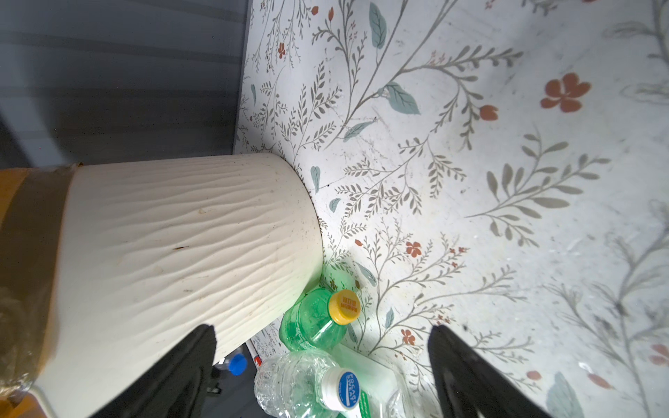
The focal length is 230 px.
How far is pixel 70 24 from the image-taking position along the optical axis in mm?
255

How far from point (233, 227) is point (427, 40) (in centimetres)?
21.1

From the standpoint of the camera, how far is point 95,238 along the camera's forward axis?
0.169 metres

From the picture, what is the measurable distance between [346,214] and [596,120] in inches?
7.24

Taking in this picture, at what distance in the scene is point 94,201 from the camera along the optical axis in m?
0.183

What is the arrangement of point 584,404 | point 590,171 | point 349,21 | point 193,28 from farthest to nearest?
point 193,28
point 349,21
point 584,404
point 590,171

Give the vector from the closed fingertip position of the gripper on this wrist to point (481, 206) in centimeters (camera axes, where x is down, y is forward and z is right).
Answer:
(-4.9, 5.8, 10.5)

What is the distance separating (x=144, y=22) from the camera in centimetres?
28.7

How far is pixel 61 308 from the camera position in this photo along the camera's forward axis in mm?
148

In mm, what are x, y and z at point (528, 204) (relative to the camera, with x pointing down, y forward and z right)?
(0, 134, 118)

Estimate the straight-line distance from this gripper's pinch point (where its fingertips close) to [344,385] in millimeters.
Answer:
155

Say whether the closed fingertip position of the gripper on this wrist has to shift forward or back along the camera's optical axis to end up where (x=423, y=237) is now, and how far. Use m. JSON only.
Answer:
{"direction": "forward", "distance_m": 0.095}

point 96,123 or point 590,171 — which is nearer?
point 590,171

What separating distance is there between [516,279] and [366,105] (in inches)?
6.29

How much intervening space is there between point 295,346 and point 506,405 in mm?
275

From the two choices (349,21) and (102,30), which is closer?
(349,21)

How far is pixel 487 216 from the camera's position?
151 mm

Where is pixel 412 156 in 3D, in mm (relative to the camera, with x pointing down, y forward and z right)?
(-34, 181, 69)

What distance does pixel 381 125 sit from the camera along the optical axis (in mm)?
195

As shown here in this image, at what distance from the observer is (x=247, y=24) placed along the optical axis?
0.330 meters

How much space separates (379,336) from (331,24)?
29.8 cm

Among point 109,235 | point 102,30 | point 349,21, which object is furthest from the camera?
point 102,30

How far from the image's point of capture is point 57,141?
1.062ft

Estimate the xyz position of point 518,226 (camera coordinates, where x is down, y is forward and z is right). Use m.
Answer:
(0.013, 0.140, 0.117)

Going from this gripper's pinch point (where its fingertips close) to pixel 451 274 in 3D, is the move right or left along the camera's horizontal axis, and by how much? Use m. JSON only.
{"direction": "right", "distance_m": 0.100}

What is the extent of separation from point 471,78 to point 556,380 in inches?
7.10
